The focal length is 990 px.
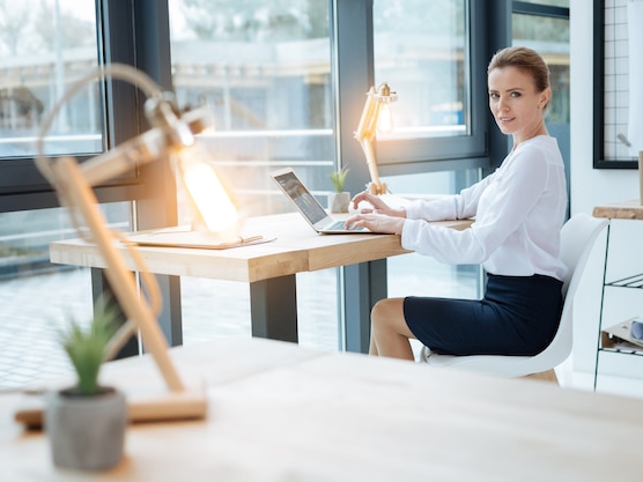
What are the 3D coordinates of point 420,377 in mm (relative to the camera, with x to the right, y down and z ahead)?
(147, 203, 1466)

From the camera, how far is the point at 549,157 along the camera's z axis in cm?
283

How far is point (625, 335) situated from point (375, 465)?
2577mm

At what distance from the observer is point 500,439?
1.19m

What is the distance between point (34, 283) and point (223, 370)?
1795 mm

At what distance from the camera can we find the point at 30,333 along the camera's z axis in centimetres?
317

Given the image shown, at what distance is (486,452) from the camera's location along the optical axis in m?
1.15

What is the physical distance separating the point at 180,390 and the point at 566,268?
1.81 metres

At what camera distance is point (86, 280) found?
3.34m

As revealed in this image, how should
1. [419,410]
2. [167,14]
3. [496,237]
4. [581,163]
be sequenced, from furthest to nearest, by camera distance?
[581,163]
[167,14]
[496,237]
[419,410]

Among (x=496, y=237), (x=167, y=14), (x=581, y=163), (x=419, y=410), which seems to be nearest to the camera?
(x=419, y=410)

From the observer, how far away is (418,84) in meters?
4.59

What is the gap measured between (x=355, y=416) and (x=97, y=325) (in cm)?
36

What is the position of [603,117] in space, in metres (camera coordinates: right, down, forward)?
(1.20, -0.53, 4.19)

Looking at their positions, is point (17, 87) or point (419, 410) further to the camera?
point (17, 87)

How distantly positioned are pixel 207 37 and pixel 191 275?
130cm

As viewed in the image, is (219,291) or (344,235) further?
(219,291)

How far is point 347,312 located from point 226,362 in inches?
103

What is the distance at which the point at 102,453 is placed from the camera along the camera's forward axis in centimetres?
111

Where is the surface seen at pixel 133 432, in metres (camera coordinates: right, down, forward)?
(-0.24, 0.24, 1.25)

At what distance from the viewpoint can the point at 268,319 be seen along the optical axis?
8.64ft

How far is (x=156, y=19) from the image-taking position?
10.8 ft

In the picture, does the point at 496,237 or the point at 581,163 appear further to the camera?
the point at 581,163
